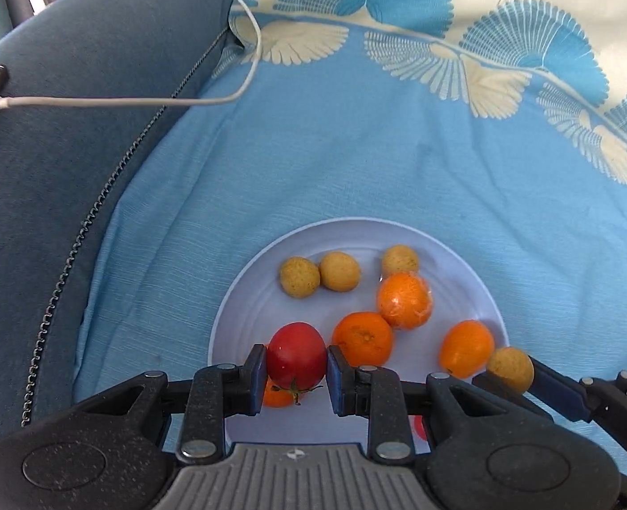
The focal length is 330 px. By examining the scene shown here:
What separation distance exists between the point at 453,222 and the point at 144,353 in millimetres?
256

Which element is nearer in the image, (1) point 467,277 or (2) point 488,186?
(1) point 467,277

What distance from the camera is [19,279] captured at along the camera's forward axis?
0.440 feet

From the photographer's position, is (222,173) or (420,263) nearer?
(420,263)

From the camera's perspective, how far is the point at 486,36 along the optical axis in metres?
0.36

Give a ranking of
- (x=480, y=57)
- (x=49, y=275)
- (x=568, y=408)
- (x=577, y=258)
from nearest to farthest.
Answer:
(x=568, y=408) < (x=49, y=275) < (x=577, y=258) < (x=480, y=57)

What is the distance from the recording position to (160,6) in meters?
0.22

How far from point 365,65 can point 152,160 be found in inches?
11.27

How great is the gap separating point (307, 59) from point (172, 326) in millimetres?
356

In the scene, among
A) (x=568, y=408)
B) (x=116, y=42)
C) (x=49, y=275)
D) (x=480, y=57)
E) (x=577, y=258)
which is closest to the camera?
(x=568, y=408)

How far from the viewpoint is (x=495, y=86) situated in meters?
0.37

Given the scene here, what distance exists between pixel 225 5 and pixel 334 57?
0.528 ft

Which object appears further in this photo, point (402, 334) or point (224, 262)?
point (224, 262)

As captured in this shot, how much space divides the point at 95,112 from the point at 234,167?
0.418 feet

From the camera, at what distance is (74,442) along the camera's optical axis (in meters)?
0.05

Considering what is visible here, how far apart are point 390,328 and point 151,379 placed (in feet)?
0.47

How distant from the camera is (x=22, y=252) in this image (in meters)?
0.14

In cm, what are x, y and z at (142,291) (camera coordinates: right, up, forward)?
(-12.1, -2.5, 21.1)

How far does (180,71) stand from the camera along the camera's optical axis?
0.27 metres

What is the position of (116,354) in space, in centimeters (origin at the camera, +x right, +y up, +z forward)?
(-13.2, -6.5, 18.7)

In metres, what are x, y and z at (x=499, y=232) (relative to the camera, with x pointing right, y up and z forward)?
(0.163, 0.021, 0.258)

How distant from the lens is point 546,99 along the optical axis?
36.9cm

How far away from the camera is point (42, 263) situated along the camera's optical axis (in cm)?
15.4
